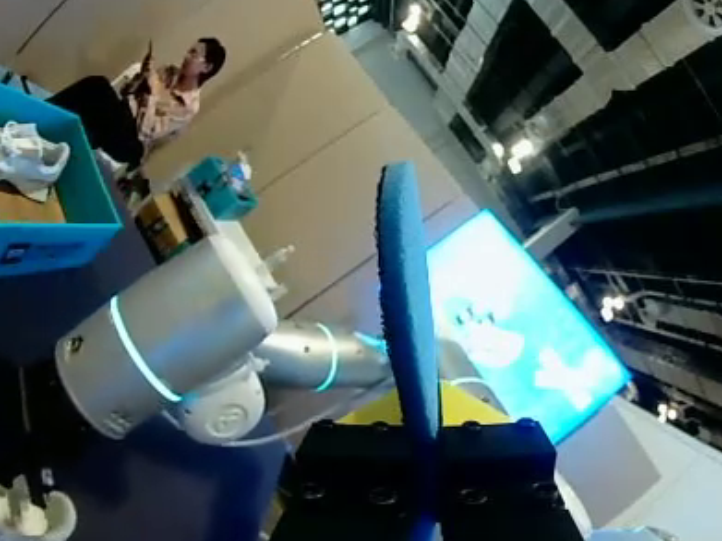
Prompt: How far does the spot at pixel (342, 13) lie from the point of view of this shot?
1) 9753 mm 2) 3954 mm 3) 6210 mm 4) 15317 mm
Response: 3

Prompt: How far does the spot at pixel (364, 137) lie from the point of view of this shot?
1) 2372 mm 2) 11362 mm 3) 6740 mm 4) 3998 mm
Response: 1

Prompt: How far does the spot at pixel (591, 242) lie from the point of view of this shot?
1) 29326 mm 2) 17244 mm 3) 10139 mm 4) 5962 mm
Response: 4

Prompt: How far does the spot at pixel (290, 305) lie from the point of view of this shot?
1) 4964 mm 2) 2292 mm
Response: 2

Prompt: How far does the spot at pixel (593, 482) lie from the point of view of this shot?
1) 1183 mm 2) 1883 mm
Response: 2

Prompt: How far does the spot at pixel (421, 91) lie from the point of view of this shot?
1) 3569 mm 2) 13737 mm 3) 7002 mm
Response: 3

